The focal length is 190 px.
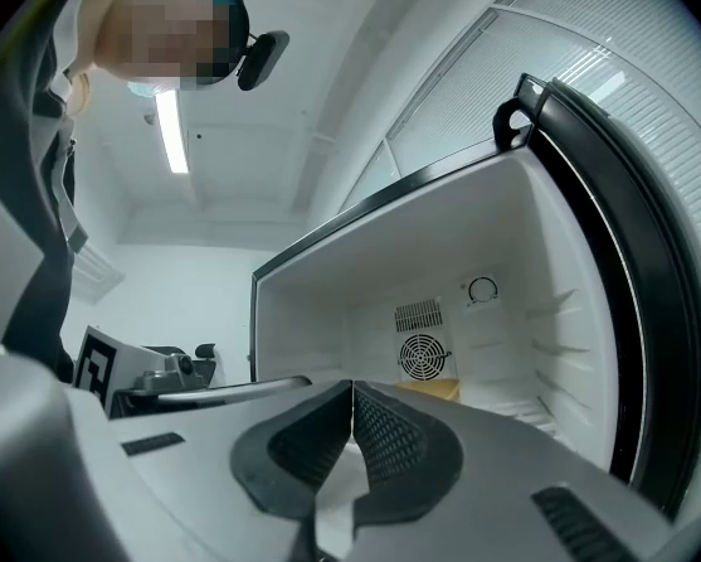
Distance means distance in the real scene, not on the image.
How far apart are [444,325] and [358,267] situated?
18.2 centimetres

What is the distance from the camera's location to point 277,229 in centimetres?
288.6

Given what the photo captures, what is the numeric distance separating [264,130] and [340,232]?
2.649 metres

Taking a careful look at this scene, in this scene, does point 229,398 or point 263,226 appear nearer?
point 229,398

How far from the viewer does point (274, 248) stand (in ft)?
9.016

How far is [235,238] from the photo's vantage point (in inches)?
100.78

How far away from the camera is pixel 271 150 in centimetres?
215.2

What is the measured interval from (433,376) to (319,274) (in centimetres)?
25.2

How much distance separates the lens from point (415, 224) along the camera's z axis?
0.182 meters

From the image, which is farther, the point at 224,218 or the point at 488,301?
the point at 224,218

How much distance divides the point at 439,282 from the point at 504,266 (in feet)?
0.364

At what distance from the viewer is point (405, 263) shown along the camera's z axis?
0.843 ft

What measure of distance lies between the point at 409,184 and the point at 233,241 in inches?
118.12

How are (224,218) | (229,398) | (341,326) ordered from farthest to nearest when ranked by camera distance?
(224,218), (341,326), (229,398)

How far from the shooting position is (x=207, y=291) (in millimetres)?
2134

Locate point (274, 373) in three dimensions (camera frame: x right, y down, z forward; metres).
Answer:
(-0.122, 0.146, 0.272)

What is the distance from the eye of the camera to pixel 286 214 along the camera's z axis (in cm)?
306.4

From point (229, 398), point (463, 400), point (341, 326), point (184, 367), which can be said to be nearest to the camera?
point (229, 398)

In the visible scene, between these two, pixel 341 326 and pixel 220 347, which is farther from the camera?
pixel 220 347

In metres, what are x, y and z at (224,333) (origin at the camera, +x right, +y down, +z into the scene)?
(-1.552, 0.623, 2.044)

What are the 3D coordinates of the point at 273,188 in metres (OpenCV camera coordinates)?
(-1.200, -1.457, 2.734)

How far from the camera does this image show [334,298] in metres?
0.364

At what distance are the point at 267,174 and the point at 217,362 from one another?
2601 mm
